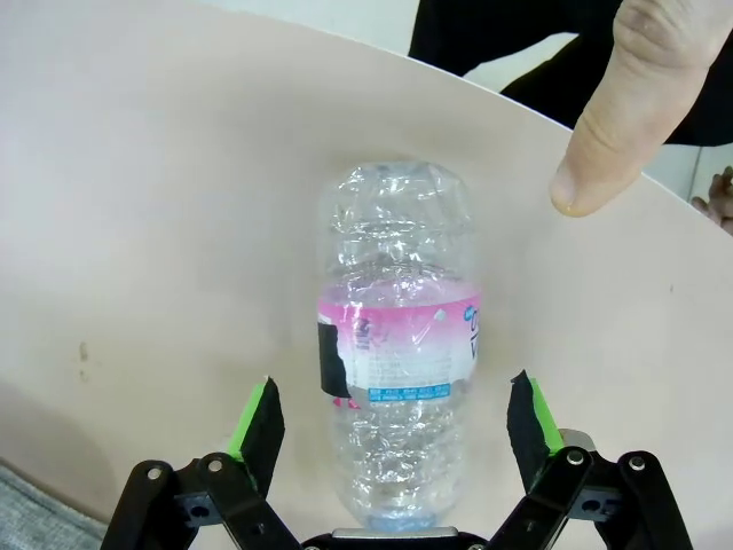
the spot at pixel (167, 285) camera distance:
165 mm
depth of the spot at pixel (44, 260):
158 mm
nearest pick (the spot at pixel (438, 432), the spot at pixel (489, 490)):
the spot at pixel (438, 432)
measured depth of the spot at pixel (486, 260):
172 mm
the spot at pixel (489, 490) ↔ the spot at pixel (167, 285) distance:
188 mm
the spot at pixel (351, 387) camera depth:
130 mm
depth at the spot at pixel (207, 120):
154 mm
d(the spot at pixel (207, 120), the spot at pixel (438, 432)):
151 mm
